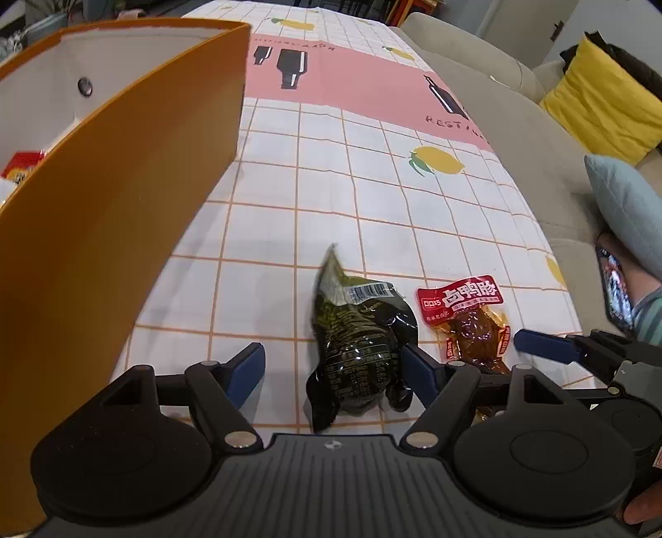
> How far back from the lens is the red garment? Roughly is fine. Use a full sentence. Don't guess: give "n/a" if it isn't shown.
n/a
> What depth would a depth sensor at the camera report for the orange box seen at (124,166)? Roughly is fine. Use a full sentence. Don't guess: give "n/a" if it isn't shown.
The camera is separated from the orange box seen at (124,166) by 10 cm.
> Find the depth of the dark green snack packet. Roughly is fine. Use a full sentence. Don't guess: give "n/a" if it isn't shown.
The dark green snack packet is at a depth of 14 cm.
